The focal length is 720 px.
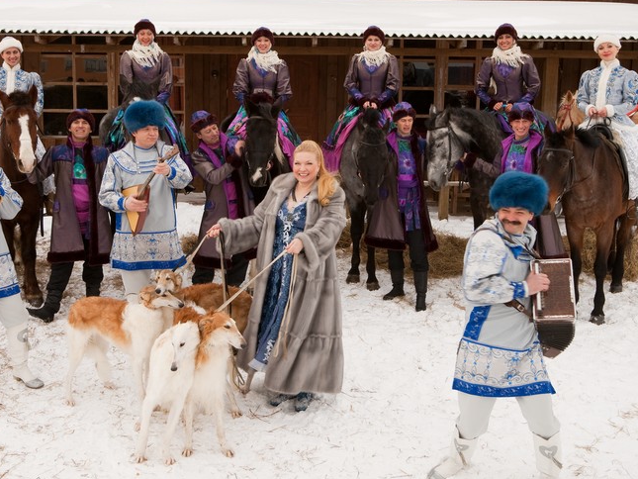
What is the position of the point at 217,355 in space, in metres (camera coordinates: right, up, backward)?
(-0.59, -0.67, -4.15)

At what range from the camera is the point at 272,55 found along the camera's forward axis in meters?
7.26

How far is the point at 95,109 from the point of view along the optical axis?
1226 centimetres

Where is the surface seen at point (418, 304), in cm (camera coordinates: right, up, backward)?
(95, -61, -693)

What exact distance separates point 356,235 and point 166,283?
3525mm

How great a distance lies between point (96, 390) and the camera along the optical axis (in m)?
5.10

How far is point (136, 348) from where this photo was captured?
457cm

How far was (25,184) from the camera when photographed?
644 cm

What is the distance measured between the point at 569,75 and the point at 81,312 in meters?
10.3

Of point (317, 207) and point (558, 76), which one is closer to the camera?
point (317, 207)

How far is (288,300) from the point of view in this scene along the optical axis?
14.7ft

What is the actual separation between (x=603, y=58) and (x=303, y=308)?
481 cm

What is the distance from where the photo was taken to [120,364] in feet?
18.3

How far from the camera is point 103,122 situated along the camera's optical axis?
6.94 metres

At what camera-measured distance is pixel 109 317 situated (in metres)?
4.72

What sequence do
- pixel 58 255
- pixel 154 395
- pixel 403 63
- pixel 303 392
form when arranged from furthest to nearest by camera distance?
pixel 403 63, pixel 58 255, pixel 303 392, pixel 154 395

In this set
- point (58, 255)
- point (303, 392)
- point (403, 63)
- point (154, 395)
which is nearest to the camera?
point (154, 395)

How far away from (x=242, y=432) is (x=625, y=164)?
4.77m

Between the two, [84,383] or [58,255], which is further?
[58,255]

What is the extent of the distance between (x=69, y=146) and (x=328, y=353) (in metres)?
3.22

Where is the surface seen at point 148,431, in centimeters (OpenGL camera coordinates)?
(-105, -119, -443)

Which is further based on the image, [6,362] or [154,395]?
[6,362]

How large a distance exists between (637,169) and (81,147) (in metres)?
5.33
